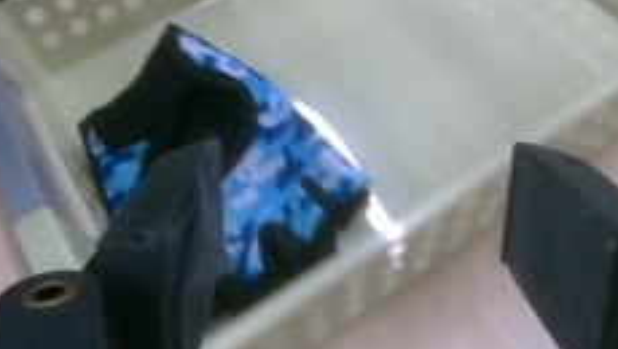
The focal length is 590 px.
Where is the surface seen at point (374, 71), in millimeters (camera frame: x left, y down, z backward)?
(-32, -51, -284)

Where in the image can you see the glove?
(232, 159)

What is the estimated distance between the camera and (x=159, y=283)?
69 millimetres

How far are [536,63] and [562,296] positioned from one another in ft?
0.716

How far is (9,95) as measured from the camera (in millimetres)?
205

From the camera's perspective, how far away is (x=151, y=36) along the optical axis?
30.9 centimetres

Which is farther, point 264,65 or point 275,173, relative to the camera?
point 264,65

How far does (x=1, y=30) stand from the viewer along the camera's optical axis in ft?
0.845

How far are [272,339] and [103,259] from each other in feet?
0.358

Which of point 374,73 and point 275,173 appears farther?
point 374,73

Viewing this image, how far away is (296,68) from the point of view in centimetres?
28.9

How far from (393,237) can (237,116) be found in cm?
9.9

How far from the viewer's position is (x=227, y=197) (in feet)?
0.750

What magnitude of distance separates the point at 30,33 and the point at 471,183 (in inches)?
8.87

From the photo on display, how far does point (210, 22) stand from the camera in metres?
0.310

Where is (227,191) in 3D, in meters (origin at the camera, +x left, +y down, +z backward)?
(0.032, 0.007, -0.229)

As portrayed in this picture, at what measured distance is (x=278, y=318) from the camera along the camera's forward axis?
0.472ft
